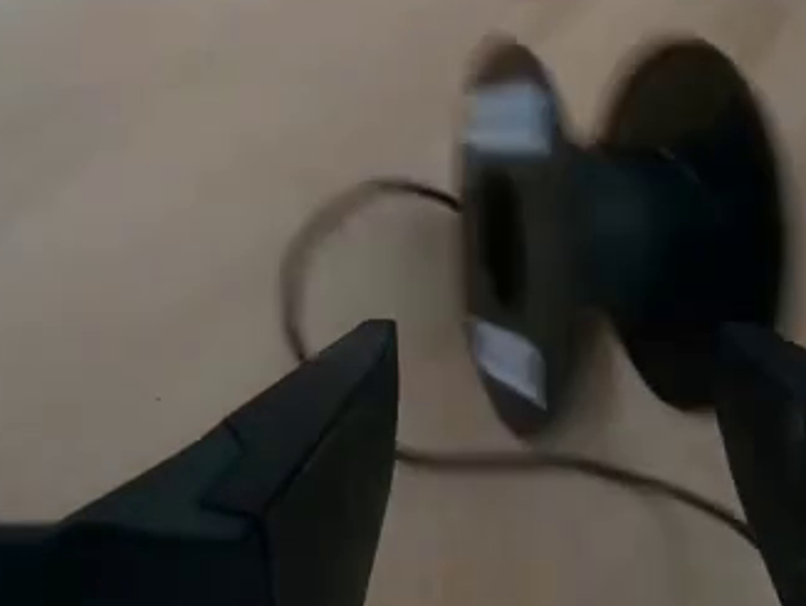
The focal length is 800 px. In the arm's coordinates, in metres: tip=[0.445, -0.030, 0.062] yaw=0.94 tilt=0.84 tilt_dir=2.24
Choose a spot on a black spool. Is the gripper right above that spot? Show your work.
Black spool: pixel (621, 228)
Spot straight below the gripper: (452, 436)
Gap right in the image: about 0.016 m
Gap up in the image: about 0.027 m
Image right, in the arm's axes = (cos(yaw), sin(yaw)) = (cos(0.94), sin(0.94)) = (0.590, 0.808)
Image up, in the arm's axes = (-sin(yaw), cos(yaw)) = (-0.808, 0.590)
Move = gap right * image right + gap up * image up = 0.016 * (0.590, 0.808) + 0.027 * (-0.808, 0.590) = (-0.012, 0.029) m
New position = tip + move = (0.445, -0.030) + (-0.012, 0.029) = (0.433, -0.001) m
Length of the move = sqrt((-0.012)^2 + 0.029^2) = 0.031 m
Lined up (within 0.02 m)? 0.031 >= 0.02, so no
